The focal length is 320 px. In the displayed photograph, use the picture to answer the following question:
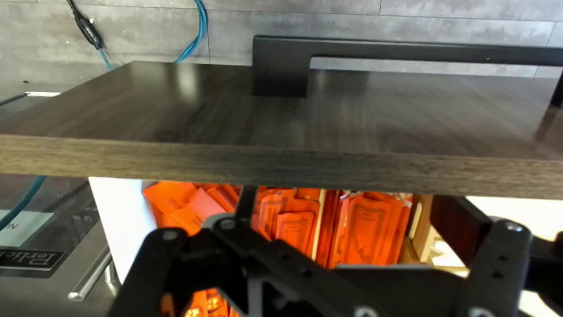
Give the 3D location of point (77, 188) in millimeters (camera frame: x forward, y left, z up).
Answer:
(431, 275, -38)

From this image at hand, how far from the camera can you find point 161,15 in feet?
2.839

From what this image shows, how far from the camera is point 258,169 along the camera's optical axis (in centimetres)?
11.2

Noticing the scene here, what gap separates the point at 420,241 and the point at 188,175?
177mm

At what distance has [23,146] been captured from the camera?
11.1 centimetres

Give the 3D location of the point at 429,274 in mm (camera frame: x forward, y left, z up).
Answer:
(93, -42, -33)

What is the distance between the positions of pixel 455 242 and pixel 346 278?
0.251 feet

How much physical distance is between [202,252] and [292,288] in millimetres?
43

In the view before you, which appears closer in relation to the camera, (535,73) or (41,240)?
(41,240)

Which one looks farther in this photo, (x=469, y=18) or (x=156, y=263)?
(x=469, y=18)

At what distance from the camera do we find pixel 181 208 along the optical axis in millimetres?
199

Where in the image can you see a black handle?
[396, 49]

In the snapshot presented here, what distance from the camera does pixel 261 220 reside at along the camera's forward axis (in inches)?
8.99

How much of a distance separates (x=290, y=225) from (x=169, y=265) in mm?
150

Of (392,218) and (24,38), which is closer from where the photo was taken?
(392,218)

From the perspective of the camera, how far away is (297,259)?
0.295 feet

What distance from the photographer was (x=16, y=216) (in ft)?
1.290

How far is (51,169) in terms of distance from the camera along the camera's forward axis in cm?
11.4
